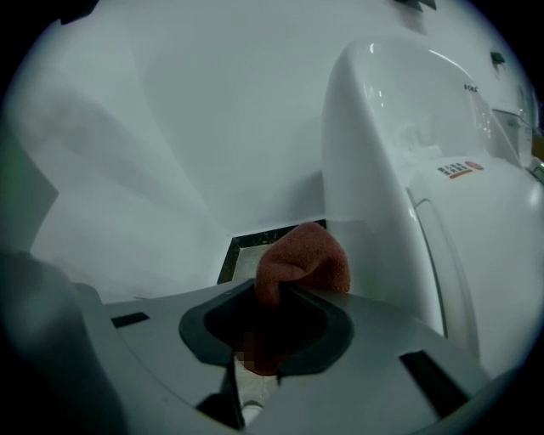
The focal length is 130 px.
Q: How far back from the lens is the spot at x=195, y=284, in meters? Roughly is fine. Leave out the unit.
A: 0.39
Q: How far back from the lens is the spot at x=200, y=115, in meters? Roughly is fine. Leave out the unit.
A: 0.34
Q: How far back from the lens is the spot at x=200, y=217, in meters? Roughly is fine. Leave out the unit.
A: 0.51
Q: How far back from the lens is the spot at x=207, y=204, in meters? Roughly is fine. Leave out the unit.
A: 0.56
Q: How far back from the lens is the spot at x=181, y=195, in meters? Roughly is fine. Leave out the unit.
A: 0.44
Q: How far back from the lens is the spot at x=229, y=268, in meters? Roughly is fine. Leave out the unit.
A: 0.57
